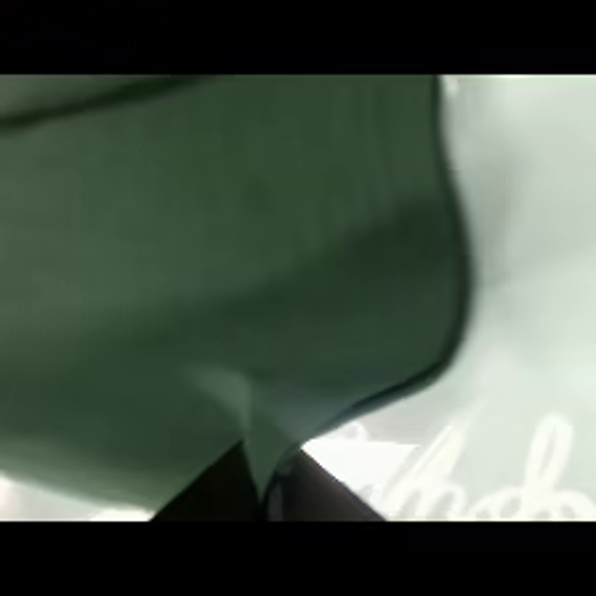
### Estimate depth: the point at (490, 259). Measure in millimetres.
roughly 164 millimetres

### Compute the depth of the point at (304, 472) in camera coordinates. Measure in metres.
roughly 0.158 metres

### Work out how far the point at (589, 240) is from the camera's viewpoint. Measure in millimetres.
roughly 143 millimetres

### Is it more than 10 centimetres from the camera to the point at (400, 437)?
yep

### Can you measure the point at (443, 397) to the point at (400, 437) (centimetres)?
roughly 2.6 centimetres

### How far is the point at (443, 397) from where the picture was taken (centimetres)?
roughly 19.3 centimetres

